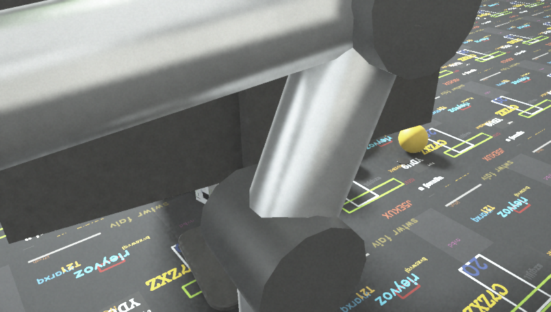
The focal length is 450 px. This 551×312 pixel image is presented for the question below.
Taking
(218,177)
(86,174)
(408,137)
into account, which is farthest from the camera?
(408,137)

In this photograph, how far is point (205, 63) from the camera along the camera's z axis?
0.24 metres

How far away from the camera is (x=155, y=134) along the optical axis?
50.1 cm

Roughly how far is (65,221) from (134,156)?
103mm

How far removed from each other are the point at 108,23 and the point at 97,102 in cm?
3.8

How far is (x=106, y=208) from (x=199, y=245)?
0.18m

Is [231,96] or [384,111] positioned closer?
[231,96]

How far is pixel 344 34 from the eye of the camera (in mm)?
279

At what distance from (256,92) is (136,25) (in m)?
0.29

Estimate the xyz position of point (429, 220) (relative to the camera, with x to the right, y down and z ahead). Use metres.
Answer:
(0.245, 0.102, 0.715)

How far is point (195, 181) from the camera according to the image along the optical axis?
0.55 metres

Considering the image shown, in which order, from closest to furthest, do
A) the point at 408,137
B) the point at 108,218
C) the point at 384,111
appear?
1. the point at 384,111
2. the point at 108,218
3. the point at 408,137

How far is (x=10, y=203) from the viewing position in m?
0.46

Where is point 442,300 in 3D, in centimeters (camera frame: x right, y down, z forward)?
(21.2, 18.4, 57.4)

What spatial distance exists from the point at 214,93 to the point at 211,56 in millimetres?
27

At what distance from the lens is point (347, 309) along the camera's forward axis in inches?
22.19

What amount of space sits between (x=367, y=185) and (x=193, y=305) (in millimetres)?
380

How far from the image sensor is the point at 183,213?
2.437ft

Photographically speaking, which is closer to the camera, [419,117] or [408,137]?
[419,117]

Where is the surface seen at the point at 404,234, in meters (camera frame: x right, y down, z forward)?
(0.197, 0.119, 0.687)

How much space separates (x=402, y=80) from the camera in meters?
0.65

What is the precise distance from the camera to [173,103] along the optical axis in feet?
0.81
